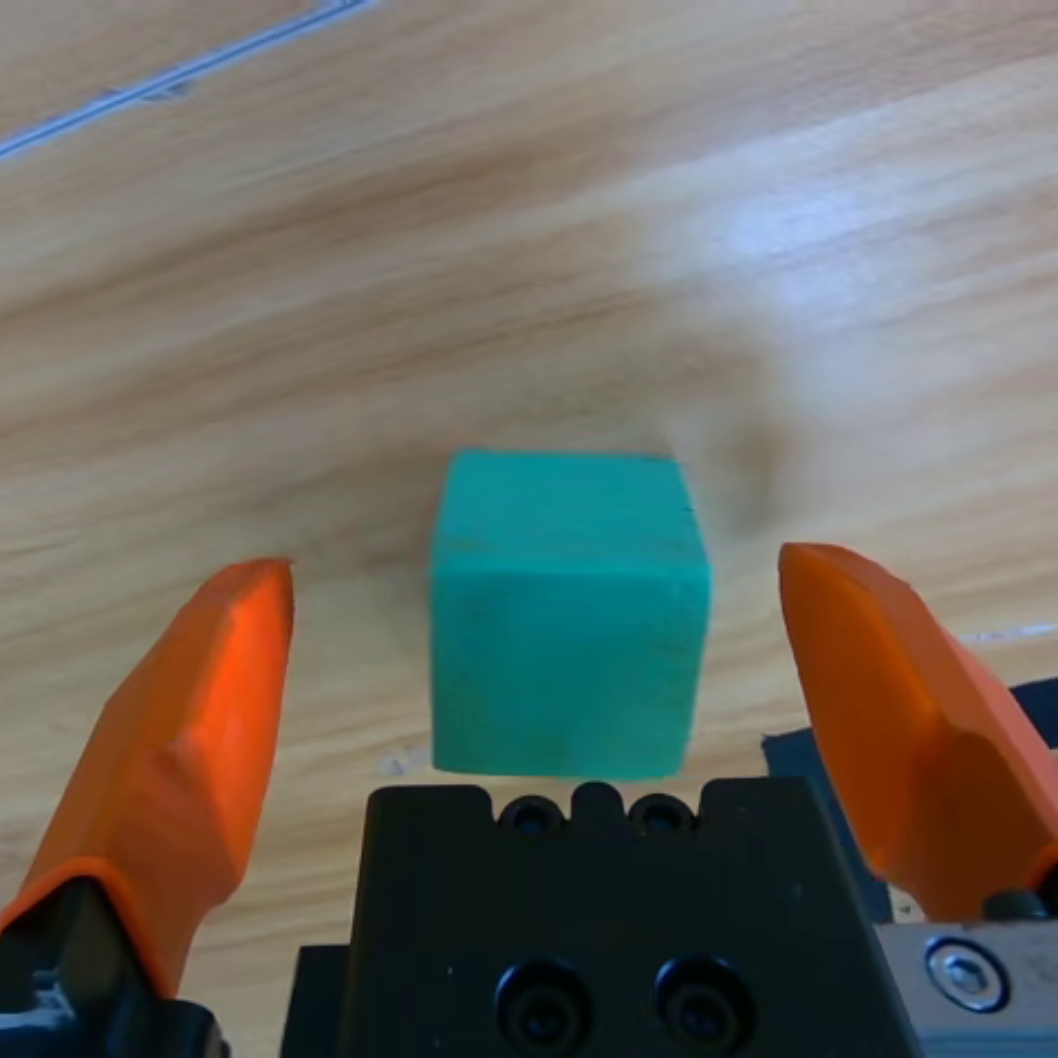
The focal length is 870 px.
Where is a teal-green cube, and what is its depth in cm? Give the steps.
Position in the image: (571, 578)
Edge pixels: (433, 614), (708, 614)
Size in the image = 708 − 433 = 275 px
Actual size ≈ 3.9 cm
Distance = focal length × actual size ÷ size in the image = 870 × 3.9 ÷ 275 = 12.3 cm
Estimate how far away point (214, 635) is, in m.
0.107
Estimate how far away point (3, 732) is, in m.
0.198
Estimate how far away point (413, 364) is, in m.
0.149
